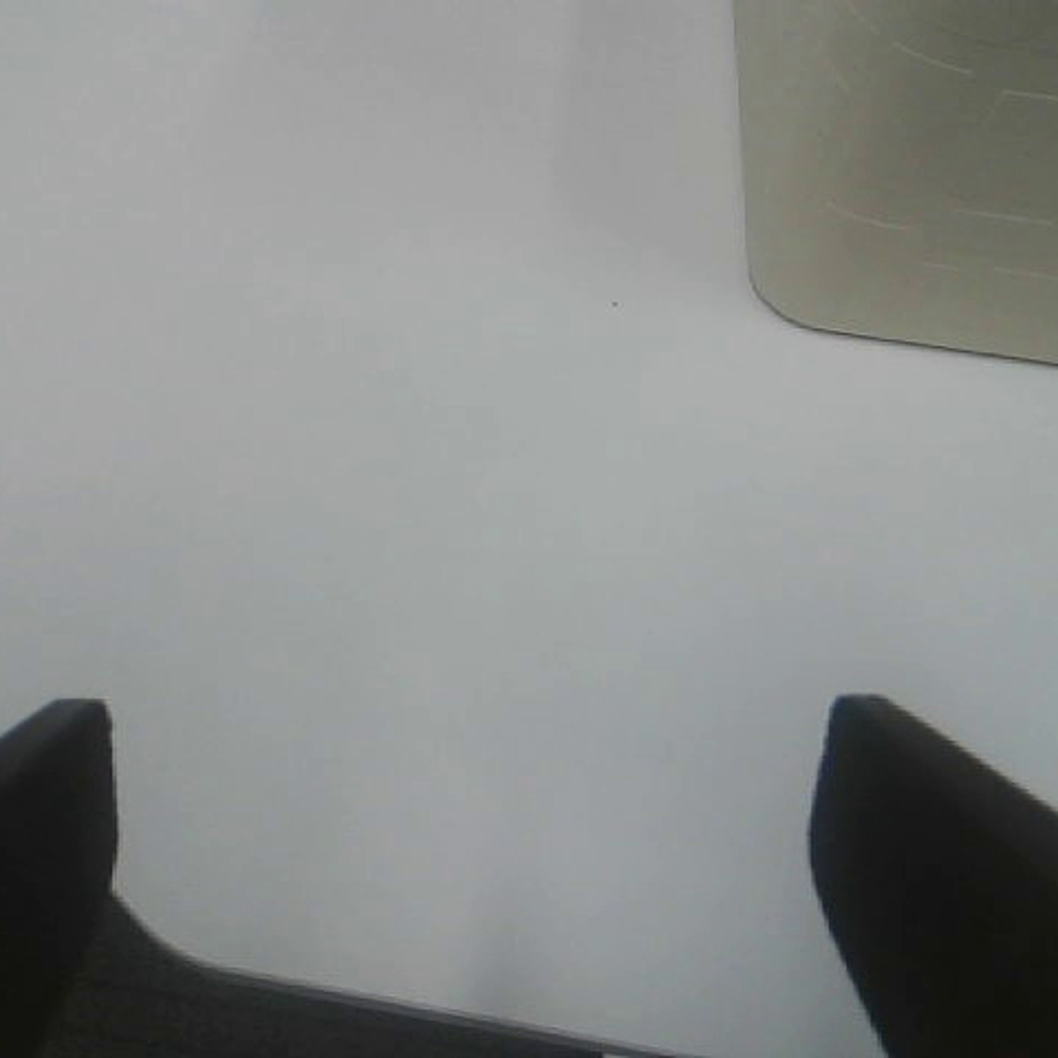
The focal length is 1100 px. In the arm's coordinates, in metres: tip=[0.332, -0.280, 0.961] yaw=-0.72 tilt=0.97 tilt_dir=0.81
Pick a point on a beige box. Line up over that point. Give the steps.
Beige box: pixel (951, 175)
Going straight down, the gripper lands at: (401, 1048)
Offset right in the image ≈ 0.165 m
Offset up in the image ≈ 0.241 m
Image right, in the arm's axes = (cos(yaw), sin(yaw)) = (cos(-0.72), sin(-0.72)) = (0.752, -0.659)
Image up, in the arm's axes = (-sin(yaw), cos(yaw)) = (0.659, 0.752)
Move = offset right · image right + offset up · image up = 0.165 · (0.752, -0.659) + 0.241 · (0.659, 0.752) = (0.283, 0.072) m
Goal = tip + move = (0.332, -0.280) + (0.283, 0.072) = (0.615, -0.208) m
Distance to move = √(0.283² + 0.072²) = 0.292 m
Lined up before moving (within 0.02 m)? 0.292 ≥ 0.02, so no
